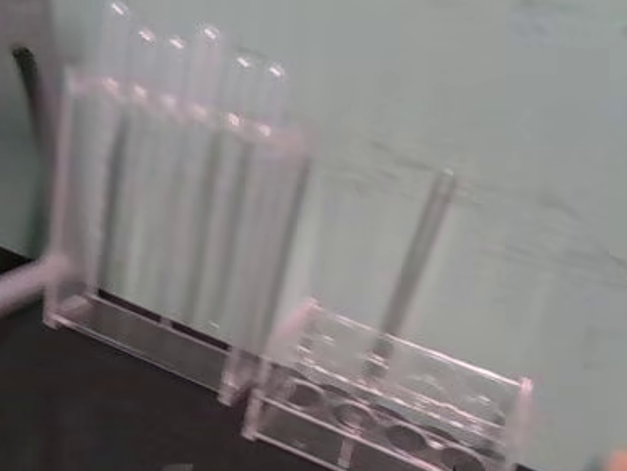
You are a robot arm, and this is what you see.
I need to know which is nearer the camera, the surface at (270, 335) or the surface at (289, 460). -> The surface at (289, 460).
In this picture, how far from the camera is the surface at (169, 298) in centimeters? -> Its depth is about 50.7 centimeters.
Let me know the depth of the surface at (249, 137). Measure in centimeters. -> The depth is 39.8 centimeters.
